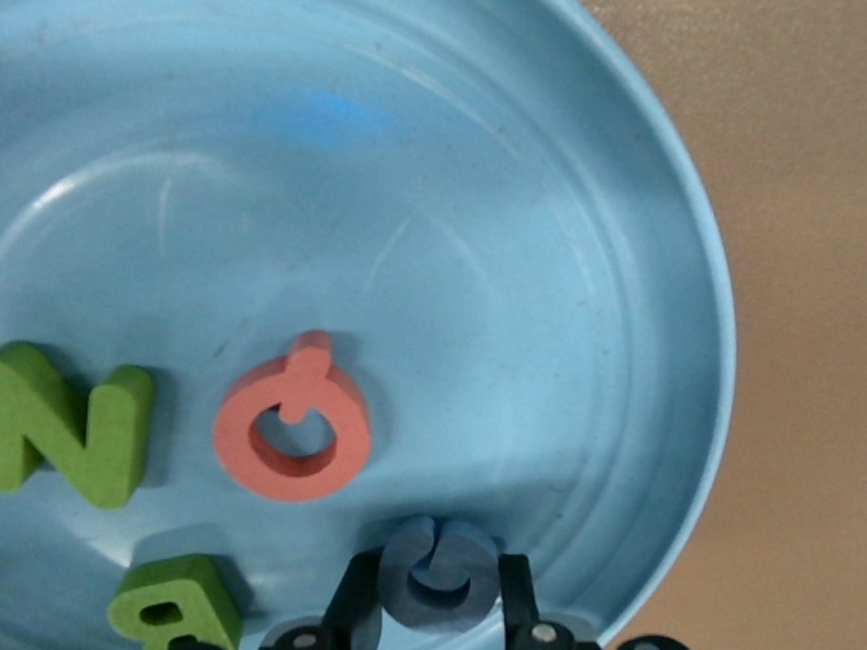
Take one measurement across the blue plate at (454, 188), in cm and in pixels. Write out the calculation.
Real span ~ 13.6 cm
Edges: (62, 368), (732, 368)
Apparent span = 732 - 62 = 670 px
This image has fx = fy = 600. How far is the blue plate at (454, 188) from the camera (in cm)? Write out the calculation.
Depth = focal length * real span / apparent span = 600 * 13.6 / 670 = 12.2 cm
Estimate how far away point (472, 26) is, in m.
0.10
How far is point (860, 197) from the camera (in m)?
0.14
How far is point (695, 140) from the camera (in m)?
0.12
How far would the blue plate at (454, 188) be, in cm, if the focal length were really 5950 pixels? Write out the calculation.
Depth = focal length * real span / apparent span = 5950 * 13.6 / 670 = 120.8 cm
